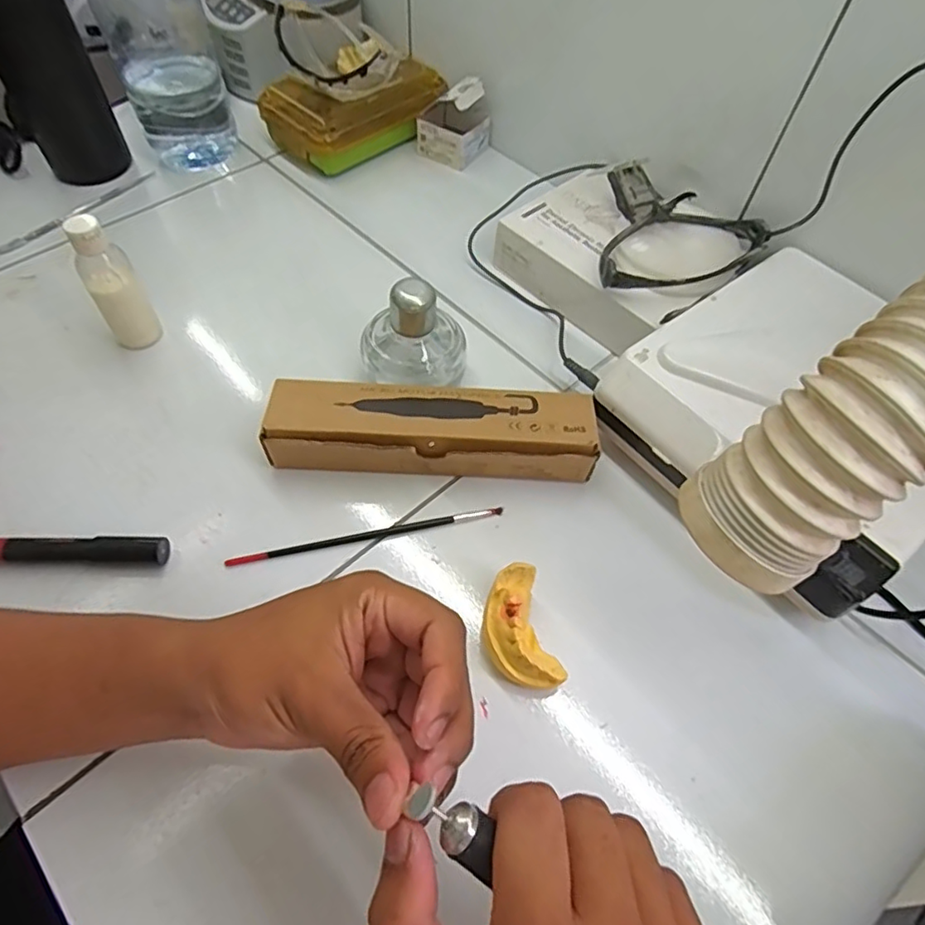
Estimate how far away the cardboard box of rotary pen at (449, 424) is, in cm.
39.5
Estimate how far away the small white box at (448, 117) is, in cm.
58.6
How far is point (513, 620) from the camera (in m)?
0.31
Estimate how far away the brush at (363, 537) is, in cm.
37.3
